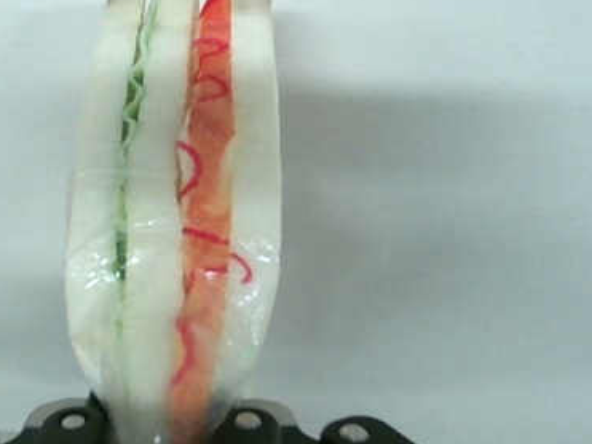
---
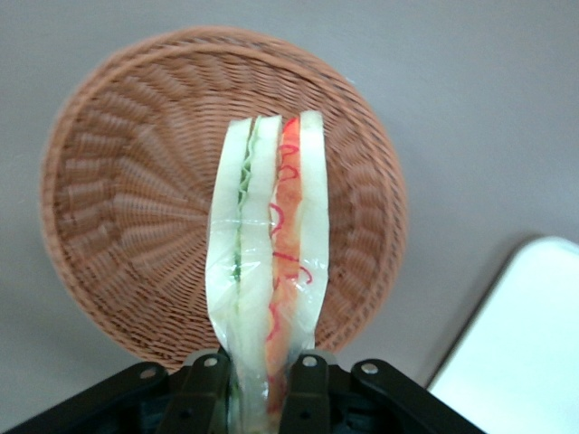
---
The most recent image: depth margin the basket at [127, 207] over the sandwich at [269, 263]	191 mm
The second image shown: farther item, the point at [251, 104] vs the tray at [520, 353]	the tray at [520, 353]
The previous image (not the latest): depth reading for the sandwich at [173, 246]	124 mm
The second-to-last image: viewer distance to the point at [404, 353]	274 mm
